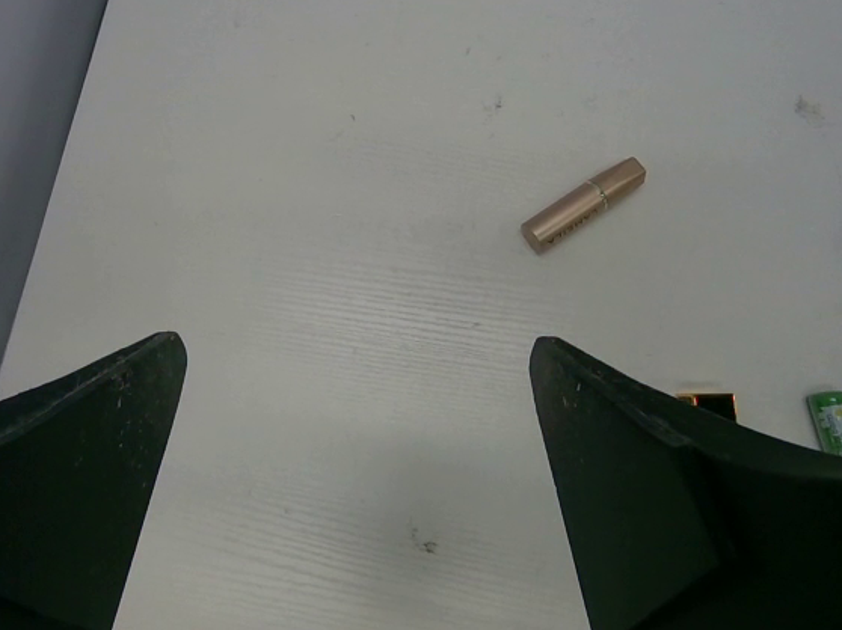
Is the rose-gold tube located at the right of the gripper, in this picture?
yep
How far is the rose-gold tube in front of your fingers, counting only the direction they point? [centimeters]
18.4 centimetres
